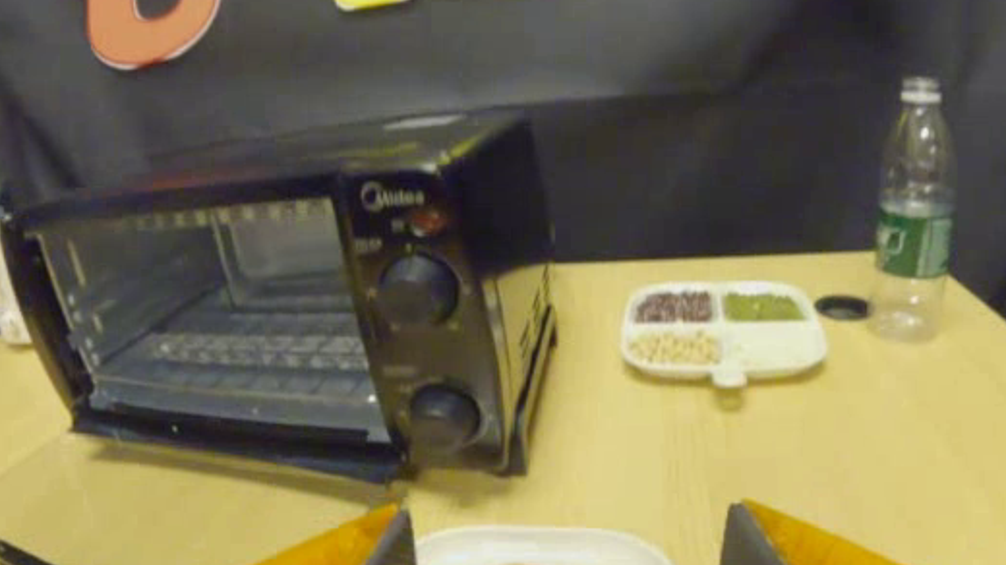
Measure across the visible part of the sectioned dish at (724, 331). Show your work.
Physical size ≈ 16.4 cm
Edges: (620, 335), (825, 335)
Size in the image = 825 − 620 = 205 px
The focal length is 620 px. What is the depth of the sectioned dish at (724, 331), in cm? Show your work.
Depth = focal length × physical size / size in the image = 620 × 16.4 / 205 = 49.6 cm
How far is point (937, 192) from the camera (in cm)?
39.9
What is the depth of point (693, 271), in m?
0.634
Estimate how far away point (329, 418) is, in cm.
35.1
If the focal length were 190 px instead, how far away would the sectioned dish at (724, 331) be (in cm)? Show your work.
Depth = focal length × physical size / size in the image = 190 × 16.4 / 205 = 15.2 cm
